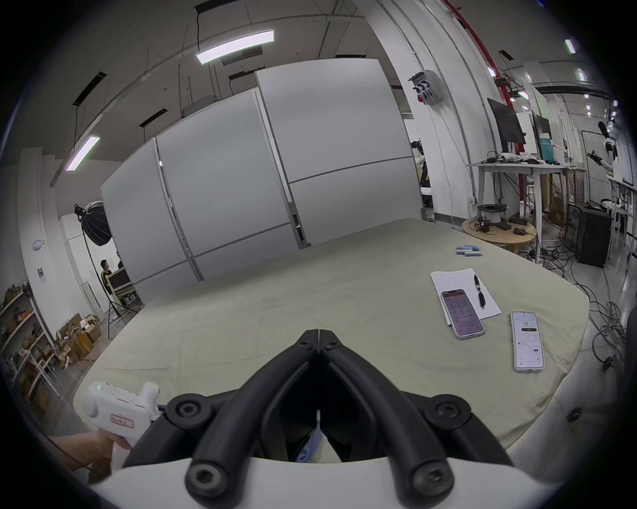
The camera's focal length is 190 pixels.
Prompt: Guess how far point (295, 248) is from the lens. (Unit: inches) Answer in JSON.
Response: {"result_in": 62.4}

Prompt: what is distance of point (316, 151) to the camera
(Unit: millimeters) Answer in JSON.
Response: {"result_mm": 1366}

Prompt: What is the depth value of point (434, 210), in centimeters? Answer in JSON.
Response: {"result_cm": 229.0}

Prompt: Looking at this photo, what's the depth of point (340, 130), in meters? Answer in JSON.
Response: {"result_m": 1.332}

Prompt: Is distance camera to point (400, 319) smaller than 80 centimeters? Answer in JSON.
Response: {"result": true}

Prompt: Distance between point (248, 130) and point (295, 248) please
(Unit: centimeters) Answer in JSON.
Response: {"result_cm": 107.0}

